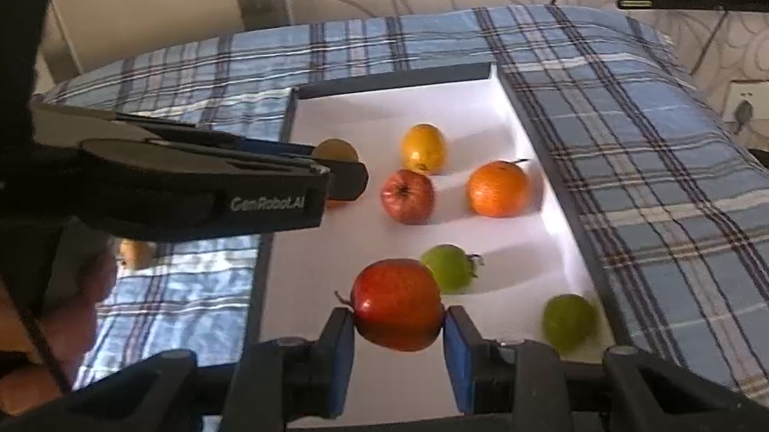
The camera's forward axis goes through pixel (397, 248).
<question>In mm, what is the displacement from the camera's optical center to the red apple? Use the axes x forward, y left, z up.</question>
<answer>135, 0, -29</answer>
